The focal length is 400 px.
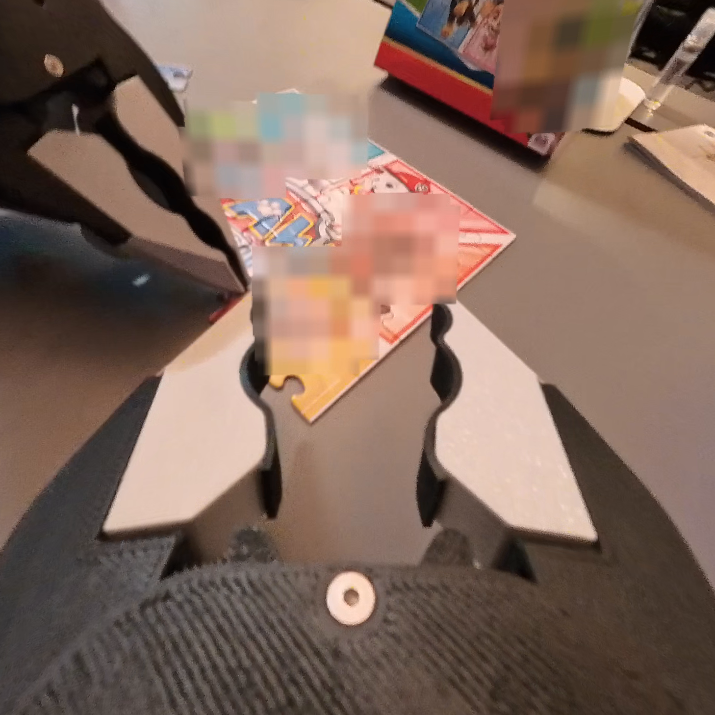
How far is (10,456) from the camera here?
155mm

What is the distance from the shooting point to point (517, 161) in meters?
0.325

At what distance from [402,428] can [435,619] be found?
5.41 inches

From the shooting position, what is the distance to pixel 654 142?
1.199ft

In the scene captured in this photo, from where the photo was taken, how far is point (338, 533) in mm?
162

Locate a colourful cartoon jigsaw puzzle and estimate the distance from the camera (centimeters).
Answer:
[473, 246], 26.0 centimeters

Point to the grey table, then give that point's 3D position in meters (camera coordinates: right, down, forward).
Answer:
[621,364], at (0.151, 0.002, 0.228)

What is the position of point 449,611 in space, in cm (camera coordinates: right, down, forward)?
(1.1, 3.1, 5.2)

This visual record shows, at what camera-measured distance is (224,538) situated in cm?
7.0

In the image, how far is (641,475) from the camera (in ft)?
0.641

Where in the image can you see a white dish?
[622,106]

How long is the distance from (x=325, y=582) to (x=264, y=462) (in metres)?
0.025

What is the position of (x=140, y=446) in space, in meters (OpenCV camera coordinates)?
(-0.041, 0.016, 0.075)

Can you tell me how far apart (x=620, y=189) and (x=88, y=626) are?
41.5cm

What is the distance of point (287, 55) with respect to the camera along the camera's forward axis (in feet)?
1.185

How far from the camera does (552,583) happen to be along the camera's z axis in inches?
2.30

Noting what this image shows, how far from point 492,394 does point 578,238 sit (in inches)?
9.98
